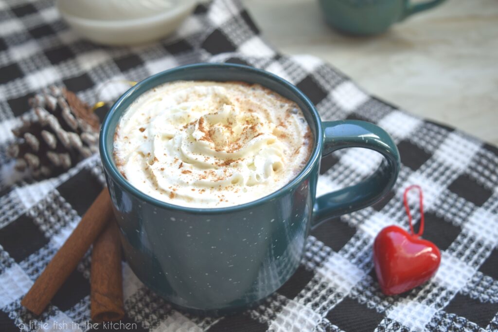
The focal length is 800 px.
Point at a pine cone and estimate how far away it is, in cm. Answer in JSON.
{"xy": [55, 133], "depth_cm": 40.7}
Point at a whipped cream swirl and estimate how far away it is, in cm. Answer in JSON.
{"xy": [211, 142], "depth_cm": 32.7}
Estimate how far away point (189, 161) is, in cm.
32.2
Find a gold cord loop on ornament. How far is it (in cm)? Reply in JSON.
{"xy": [101, 88], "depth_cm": 46.0}
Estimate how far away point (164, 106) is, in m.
0.345
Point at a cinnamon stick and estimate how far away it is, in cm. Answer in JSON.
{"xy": [68, 254], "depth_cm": 35.3}
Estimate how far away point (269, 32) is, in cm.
54.2
